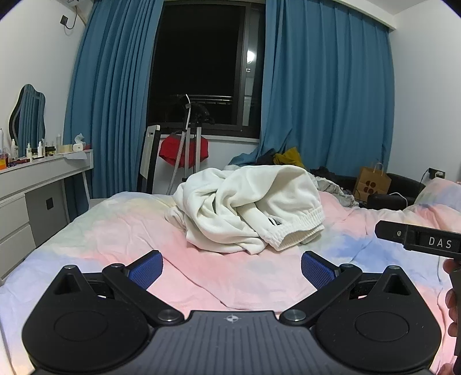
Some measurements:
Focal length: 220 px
**What's the 3D distance the white dresser @ 55,167 to the pastel bed sheet @ 127,226?**
118.3 cm

**Tell me how long the white garment @ 250,207 is, end to end.**
44.8 cm

**Which one is less deep in the scene, the pastel bed sheet or the white dresser?**
The pastel bed sheet

**What distance separates the white garment @ 250,207 from the camera?**
55.8 cm

